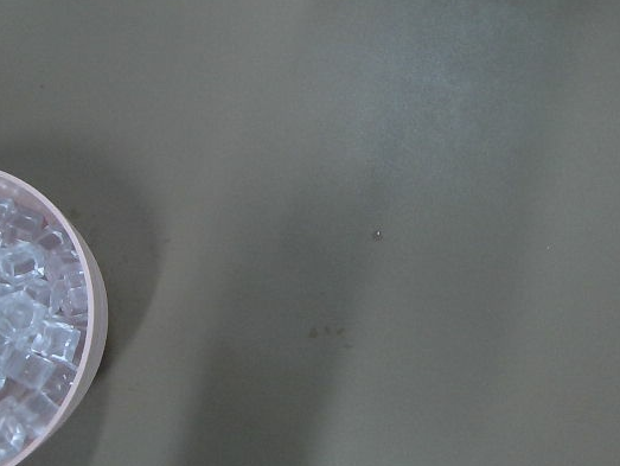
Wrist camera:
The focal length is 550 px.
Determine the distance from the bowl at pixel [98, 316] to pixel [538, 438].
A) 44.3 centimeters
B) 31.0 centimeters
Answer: B) 31.0 centimeters
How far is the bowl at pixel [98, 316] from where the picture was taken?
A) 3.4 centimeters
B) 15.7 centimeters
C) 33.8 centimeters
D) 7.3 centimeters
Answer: C) 33.8 centimeters
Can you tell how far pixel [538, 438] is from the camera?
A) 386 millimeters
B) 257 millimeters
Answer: A) 386 millimeters
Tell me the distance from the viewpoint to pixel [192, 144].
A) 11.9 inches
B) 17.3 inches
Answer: B) 17.3 inches
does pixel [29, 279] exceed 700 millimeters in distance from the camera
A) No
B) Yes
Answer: A) No
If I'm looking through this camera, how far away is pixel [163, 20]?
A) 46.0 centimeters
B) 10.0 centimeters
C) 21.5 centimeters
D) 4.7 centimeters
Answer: A) 46.0 centimeters
